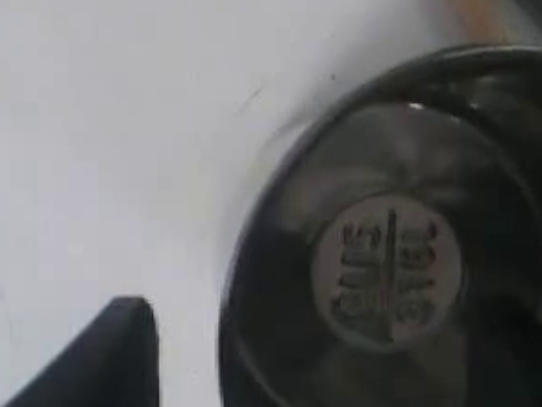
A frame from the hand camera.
### I want to know how far the mug at <387, 271> is from the camera. A rough figure will do. Answer in a sentence.
The camera is separated from the mug at <387, 271> by 20 centimetres.

### Measure the surface at <202, 359> to the mug at <387, 271>, straight line. A rough figure will do. Answer in a sentence.
A straight line from the surface at <202, 359> to the mug at <387, 271> would be 4 centimetres long.

### Depth to the surface at <8, 230>, please. A rough figure will do. Answer in a sentence.
Seen from the camera, the surface at <8, 230> lies at a depth of 19 centimetres.

### Please tell me the depth of the surface at <8, 259> as seen from the camera. A rough figure will do. Answer in a sentence.
The distance from the camera to the surface at <8, 259> is 19 centimetres.

### what is distance of the surface at <417, 287> to the camera
A rough figure will do. Answer in a sentence.
The surface at <417, 287> is at a depth of 20 centimetres.

### Estimate depth: the surface at <95, 49>. A rough figure will do. Answer in a sentence.
From where the picture was taken, the surface at <95, 49> is about 19 centimetres away.

